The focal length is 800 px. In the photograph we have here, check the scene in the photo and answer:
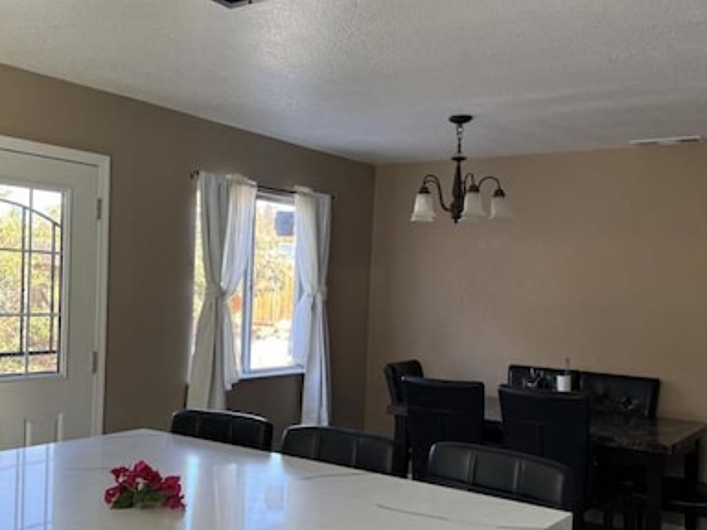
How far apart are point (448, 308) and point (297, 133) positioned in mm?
1770

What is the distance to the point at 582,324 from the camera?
534cm

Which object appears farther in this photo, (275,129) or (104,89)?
(275,129)

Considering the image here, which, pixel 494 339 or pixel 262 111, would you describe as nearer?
pixel 262 111

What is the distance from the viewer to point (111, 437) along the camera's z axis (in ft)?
8.93

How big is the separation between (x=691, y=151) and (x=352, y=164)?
2310 mm

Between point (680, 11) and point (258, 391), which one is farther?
point (258, 391)

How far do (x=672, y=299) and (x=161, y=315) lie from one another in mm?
3125

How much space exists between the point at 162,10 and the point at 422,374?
361 centimetres

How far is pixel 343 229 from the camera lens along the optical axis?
598 centimetres

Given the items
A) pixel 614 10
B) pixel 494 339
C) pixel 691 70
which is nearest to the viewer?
pixel 614 10

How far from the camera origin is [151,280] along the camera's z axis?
436 cm

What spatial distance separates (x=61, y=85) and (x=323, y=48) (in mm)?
1431

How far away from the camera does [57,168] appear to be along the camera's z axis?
3.83 metres

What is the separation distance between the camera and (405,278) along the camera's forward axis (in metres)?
6.14

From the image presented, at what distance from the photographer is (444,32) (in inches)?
118

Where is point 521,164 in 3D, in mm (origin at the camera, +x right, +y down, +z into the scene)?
(1160, -689, 5630)

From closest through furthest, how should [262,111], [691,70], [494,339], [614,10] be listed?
[614,10] → [691,70] → [262,111] → [494,339]

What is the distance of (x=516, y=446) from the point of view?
13.7ft

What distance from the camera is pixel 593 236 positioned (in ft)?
17.5

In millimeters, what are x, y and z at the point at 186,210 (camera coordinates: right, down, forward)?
(-956, -309, 4565)

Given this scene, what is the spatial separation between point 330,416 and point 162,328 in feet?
5.79

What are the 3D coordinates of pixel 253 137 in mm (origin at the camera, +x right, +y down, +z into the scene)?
(-634, -801, 5051)
